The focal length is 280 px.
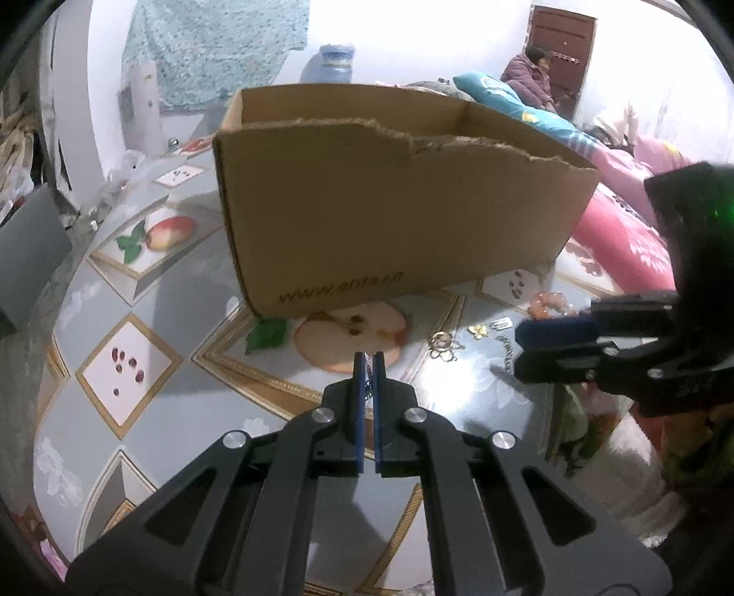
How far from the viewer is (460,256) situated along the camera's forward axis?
7.16 inches

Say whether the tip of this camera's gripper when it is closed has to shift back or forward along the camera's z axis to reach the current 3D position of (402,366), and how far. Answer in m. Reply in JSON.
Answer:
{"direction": "forward", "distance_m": 0.024}

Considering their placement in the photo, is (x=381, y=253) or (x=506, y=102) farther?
(x=506, y=102)

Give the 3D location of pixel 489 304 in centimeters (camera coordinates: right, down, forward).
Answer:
(9.0, 0.9, 19.7)

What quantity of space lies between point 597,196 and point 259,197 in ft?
1.736

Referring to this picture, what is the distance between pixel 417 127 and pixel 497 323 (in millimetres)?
268

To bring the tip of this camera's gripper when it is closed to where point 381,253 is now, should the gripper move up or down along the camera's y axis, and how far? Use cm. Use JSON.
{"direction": "up", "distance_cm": 5.6}

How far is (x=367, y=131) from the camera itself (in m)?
0.096

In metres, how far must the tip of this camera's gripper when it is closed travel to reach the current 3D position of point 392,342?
0.037

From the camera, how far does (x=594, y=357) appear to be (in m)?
0.096

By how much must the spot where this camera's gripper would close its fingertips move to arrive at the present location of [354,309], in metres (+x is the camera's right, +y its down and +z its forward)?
(-0.009, -0.024, 0.048)

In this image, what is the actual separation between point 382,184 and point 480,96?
0.869 metres

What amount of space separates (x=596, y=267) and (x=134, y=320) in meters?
0.455

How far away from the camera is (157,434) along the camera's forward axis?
10.1 centimetres

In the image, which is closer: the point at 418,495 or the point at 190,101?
the point at 418,495

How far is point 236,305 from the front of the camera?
6.61 inches

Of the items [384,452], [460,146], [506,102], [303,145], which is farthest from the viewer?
[506,102]

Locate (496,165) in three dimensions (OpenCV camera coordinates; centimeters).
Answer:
(6.9, -6.8, 13.0)

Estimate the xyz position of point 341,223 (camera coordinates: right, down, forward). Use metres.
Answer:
(-0.013, -0.032, 0.127)

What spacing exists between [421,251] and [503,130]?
241mm

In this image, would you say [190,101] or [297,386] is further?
[190,101]

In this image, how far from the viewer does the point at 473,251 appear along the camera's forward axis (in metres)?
0.183

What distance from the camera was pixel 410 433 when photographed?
73 mm

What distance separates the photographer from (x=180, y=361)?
5.27 inches

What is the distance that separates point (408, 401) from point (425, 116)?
34.3 cm

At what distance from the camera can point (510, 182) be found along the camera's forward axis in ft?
0.469

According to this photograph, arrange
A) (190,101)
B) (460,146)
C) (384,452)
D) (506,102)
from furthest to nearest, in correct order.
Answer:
(190,101) → (506,102) → (460,146) → (384,452)
